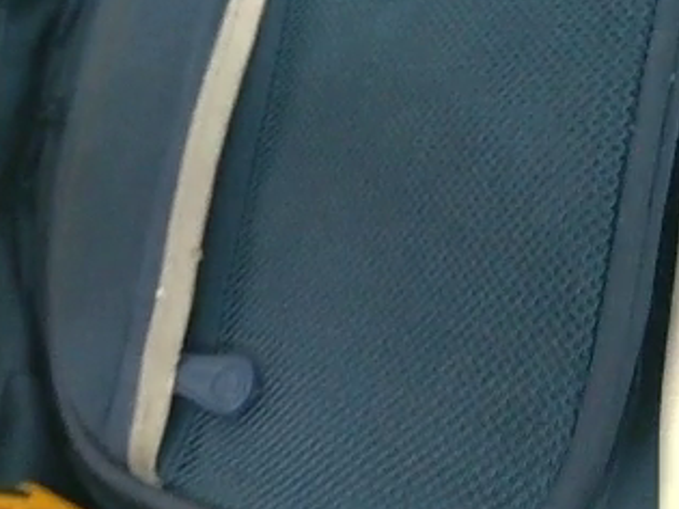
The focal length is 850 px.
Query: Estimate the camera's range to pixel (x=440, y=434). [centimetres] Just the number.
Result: 16.8
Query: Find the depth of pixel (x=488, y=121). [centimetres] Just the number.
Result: 17.9
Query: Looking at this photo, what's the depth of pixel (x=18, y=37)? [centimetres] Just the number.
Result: 26.0
